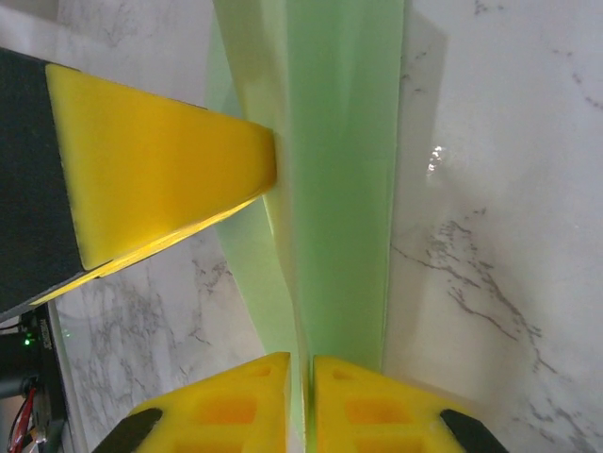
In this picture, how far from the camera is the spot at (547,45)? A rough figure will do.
3 inches
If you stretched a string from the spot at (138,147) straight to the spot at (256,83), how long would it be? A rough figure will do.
3 inches
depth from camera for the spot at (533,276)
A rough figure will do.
3 inches
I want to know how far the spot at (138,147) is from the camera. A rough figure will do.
3 inches
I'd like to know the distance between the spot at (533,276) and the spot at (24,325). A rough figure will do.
19 inches
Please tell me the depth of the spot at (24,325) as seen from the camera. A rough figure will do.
15 inches
